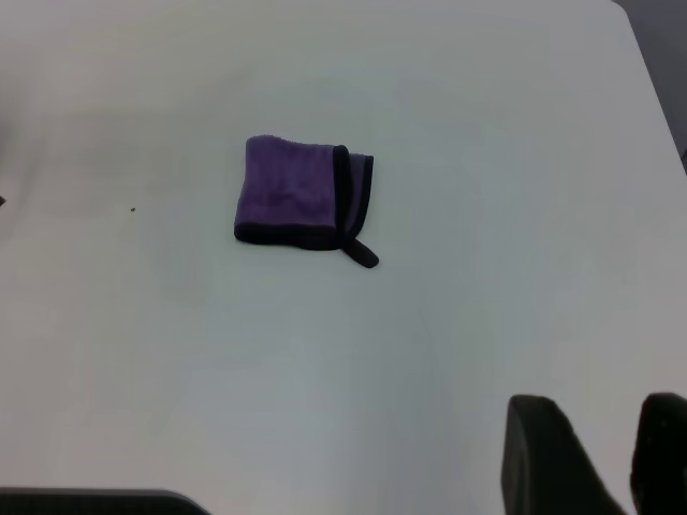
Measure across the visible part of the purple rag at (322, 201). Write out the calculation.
Actual span ~ 11.3 cm
Endpoints: (241, 190), (367, 208)
Apparent span = sqrt((367 - 241)**2 + (208 - 190)**2) = 127 px
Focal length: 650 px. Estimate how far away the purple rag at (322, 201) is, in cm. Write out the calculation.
Depth = focal length * actual span / apparent span = 650 * 11.3 / 127 = 57.8 cm
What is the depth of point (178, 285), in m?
0.545
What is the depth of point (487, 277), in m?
0.556
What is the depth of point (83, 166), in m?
0.611
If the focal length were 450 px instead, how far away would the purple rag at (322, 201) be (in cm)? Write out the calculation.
Depth = focal length * actual span / apparent span = 450 * 11.3 / 127 = 40.0 cm
